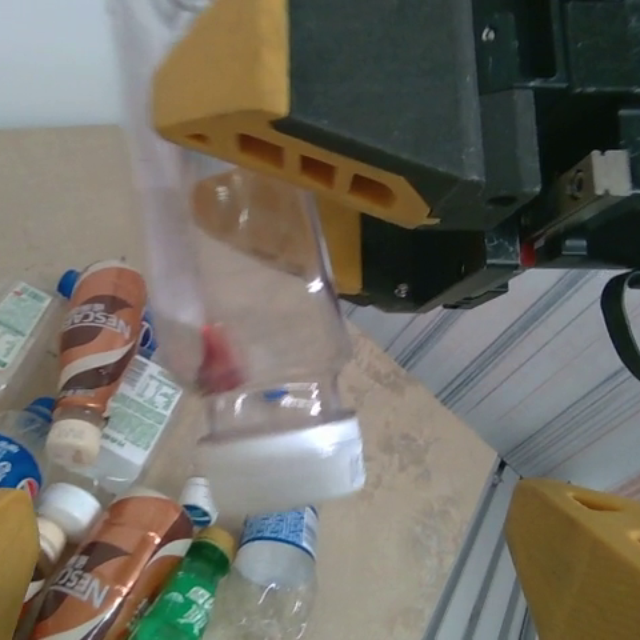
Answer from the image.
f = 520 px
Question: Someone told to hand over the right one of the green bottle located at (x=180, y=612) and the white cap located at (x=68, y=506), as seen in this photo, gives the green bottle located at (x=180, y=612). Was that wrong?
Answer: no

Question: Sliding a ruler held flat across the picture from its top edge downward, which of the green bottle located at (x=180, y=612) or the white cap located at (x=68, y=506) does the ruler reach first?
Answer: the white cap

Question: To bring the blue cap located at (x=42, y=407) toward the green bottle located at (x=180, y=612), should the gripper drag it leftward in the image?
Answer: no

